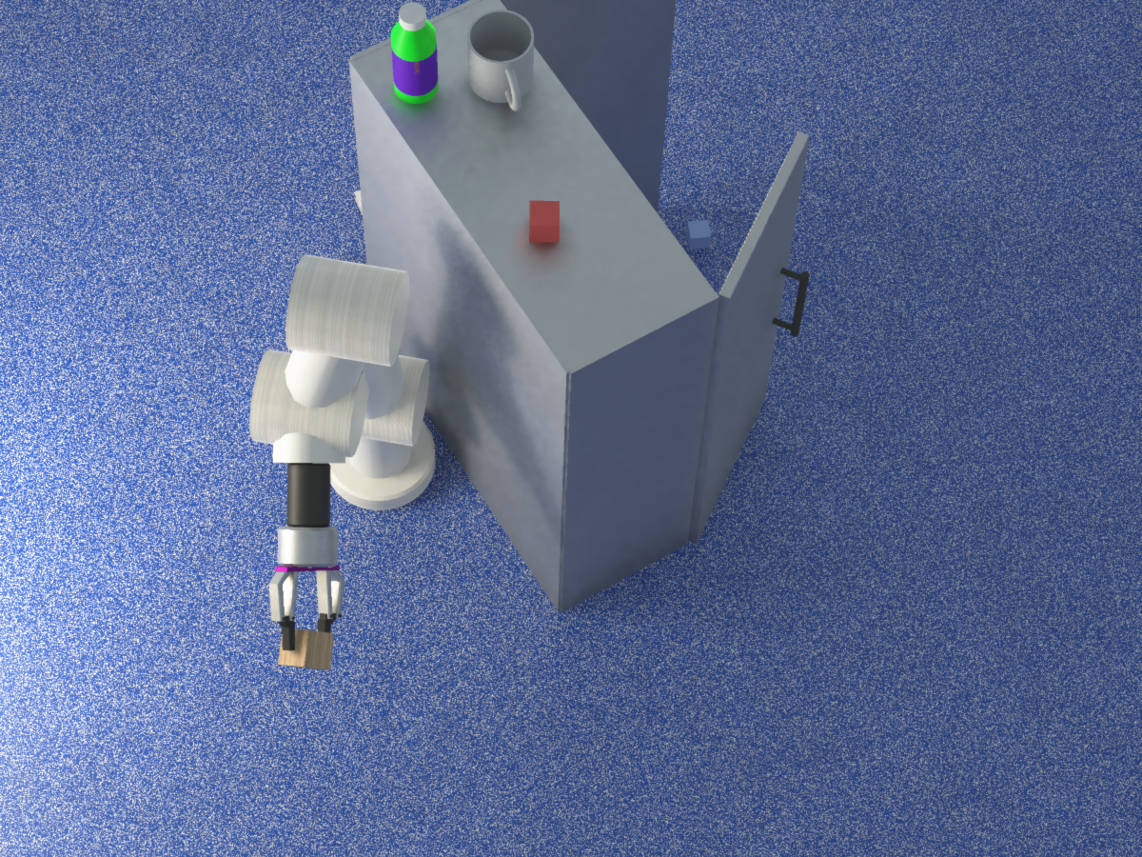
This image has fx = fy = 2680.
Estimate the distance between the camera and the mug at (501, 56).
The camera is 10 ft from the mug at (501, 56).
How far off is the block at (698, 234) from whoever took this picture?
Estimated at 12 ft.
Would you say the bottle at (414, 55) or the spot at (724, 538) is farther from the camera?
the spot at (724, 538)
Estimate depth: the cube at (308, 650).
Roughly 10 ft.
Estimate the true distance between the block at (698, 234) and the cube at (308, 650).
approx 3 ft
